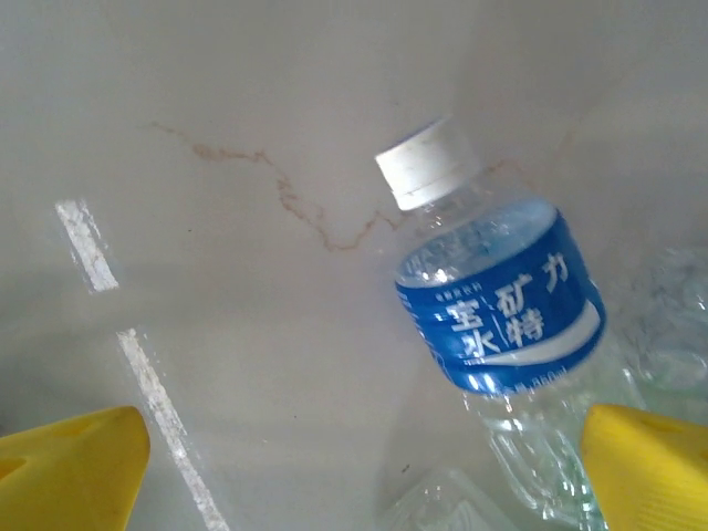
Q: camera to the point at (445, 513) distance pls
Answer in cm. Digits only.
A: 21.3
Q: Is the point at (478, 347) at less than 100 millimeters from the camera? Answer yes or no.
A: no
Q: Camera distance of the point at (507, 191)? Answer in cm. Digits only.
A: 19.0
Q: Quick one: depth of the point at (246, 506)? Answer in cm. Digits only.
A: 19.1
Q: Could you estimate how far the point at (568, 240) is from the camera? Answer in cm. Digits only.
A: 13.6
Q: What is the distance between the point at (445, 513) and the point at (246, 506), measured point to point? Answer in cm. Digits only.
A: 9.6
